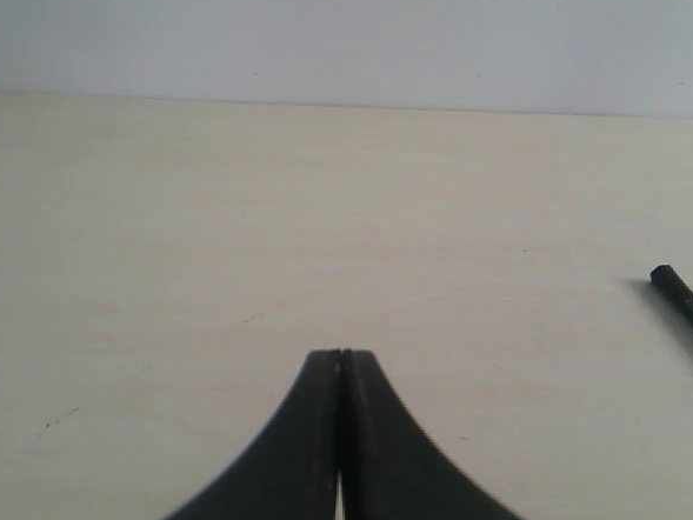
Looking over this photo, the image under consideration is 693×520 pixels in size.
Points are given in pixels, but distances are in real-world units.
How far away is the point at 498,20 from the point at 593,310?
0.358 meters

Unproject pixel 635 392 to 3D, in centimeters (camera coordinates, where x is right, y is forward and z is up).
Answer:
(16.8, 34.4, -7.6)

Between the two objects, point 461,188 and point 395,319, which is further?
point 461,188

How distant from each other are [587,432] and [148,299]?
27.7 centimetres

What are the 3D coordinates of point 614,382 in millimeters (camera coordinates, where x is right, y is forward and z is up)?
(158, 349, -72)

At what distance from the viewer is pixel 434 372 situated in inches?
13.71

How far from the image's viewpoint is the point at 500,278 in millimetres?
423

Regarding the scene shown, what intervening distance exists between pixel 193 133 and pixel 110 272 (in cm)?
22.4

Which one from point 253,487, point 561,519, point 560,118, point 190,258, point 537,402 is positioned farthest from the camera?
point 560,118

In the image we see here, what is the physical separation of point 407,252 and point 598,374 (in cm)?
15.5

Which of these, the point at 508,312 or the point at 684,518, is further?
the point at 508,312

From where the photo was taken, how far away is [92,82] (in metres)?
0.626

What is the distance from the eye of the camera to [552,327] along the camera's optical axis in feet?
1.259

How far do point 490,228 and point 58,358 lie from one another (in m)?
0.325

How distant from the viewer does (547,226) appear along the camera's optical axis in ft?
1.570

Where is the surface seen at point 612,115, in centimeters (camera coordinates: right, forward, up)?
(30.8, 67.5, 16.7)

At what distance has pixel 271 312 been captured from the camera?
15.00 inches

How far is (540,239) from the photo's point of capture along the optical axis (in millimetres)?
464

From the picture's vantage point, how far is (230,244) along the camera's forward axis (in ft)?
1.435

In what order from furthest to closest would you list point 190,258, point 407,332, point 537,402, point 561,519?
point 190,258
point 407,332
point 537,402
point 561,519

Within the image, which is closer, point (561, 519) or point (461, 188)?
point (561, 519)

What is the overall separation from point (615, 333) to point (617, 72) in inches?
15.91

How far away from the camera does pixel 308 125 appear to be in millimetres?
611
